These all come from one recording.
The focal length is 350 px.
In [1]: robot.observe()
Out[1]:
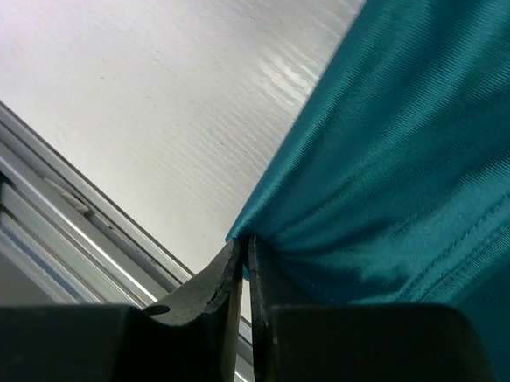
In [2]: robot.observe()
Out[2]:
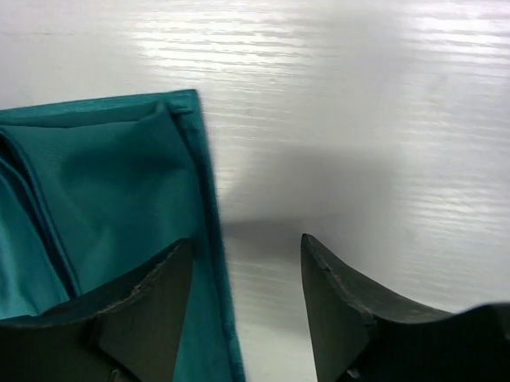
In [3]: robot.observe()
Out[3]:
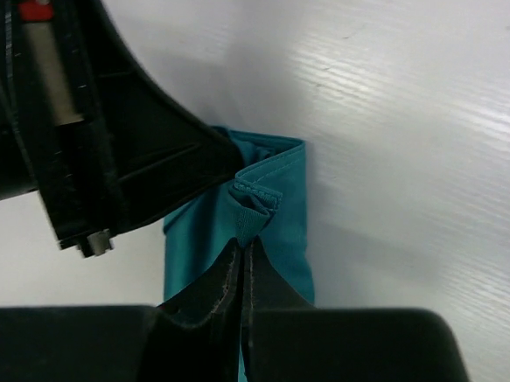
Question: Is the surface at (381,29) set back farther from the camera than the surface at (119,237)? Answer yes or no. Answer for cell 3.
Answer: No

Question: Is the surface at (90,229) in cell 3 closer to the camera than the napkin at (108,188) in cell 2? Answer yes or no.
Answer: Yes

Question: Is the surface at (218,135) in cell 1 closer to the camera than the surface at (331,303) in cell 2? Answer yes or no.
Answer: No

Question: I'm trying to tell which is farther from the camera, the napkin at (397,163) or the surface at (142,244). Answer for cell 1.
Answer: surface at (142,244)

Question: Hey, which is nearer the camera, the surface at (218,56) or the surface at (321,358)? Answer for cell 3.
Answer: surface at (321,358)

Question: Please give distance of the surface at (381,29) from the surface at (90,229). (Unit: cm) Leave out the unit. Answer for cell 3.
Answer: 15.5

